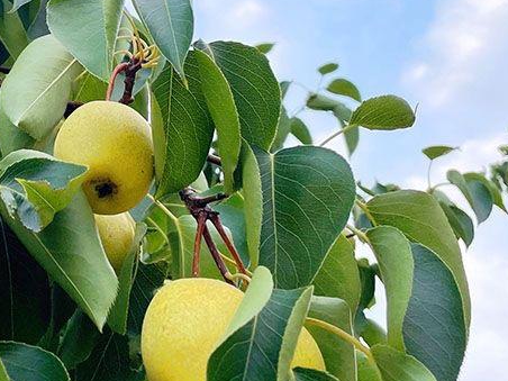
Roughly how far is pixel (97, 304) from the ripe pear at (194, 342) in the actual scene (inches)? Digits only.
2.1
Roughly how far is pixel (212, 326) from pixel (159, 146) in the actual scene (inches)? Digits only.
4.2
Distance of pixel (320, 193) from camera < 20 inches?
no
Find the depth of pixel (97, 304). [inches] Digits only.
23.3
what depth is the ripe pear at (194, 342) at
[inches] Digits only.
21.9
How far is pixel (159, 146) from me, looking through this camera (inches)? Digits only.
25.2
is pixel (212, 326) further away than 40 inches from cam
no
